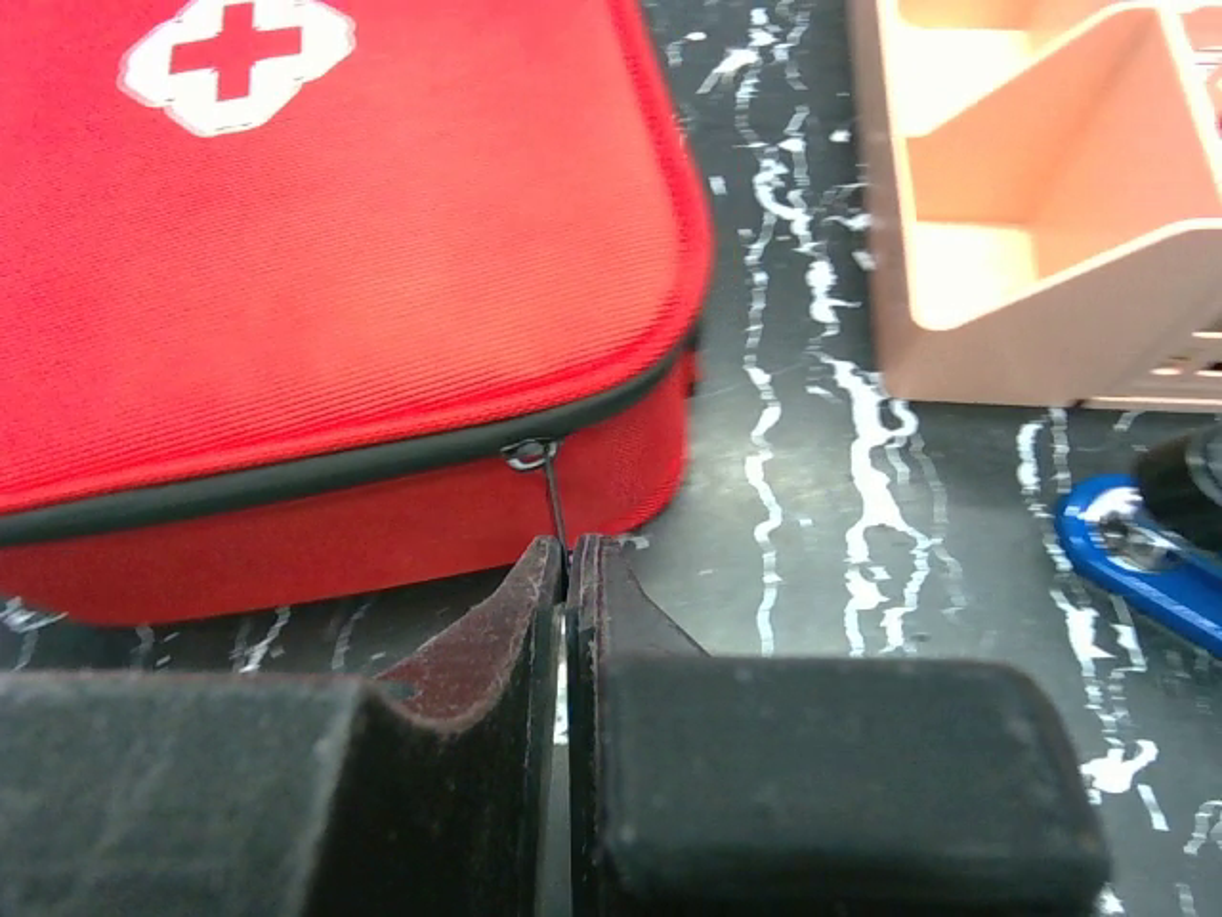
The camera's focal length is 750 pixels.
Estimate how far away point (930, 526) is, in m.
0.24
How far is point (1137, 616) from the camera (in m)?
0.23
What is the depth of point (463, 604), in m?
0.24
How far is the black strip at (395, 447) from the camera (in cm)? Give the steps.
Real size ≈ 14.9 cm
Opposite edges: (12, 546), (663, 379)
Size in pixels = sqrt((663 - 12)^2 + (546 - 379)^2) = 672 px
Depth = focal length * real size / size in pixels = 750 * 14.9 / 672 = 16.6 cm
